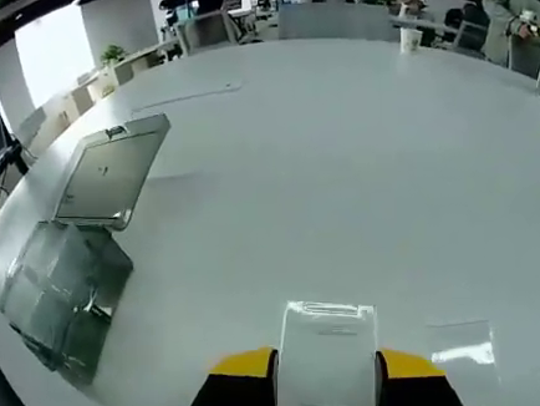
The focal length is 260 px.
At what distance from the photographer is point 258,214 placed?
0.715 feet

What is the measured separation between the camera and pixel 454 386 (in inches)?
3.60

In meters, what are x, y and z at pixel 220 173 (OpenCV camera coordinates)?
(-0.052, -0.031, 0.272)

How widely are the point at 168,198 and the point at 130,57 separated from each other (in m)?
4.05

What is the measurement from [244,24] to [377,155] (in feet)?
8.91

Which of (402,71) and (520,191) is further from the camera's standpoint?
(402,71)

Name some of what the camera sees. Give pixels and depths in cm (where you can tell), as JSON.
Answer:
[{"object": "grey flat panel", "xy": [113, 168], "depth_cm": 23.3}, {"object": "paper cup", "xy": [409, 37], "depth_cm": 59.6}, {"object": "white table", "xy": [398, 168], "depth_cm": 23.3}, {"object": "divider", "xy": [329, 353]}, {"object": "guide fixture", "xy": [64, 288]}, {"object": "pale coat", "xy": [514, 0]}]

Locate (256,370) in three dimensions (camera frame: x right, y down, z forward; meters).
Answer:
(-0.007, 0.058, 0.078)

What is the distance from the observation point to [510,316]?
107 mm

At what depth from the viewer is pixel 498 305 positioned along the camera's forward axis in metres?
0.12

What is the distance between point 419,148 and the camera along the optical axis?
25.4 cm

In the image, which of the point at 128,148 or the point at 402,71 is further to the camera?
the point at 402,71

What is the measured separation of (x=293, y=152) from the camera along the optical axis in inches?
10.94

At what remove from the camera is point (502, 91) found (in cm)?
42.4

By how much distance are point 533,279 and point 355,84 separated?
41.9 centimetres

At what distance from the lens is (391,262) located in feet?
0.53

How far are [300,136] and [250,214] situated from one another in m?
0.13

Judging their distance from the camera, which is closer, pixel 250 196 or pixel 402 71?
pixel 250 196
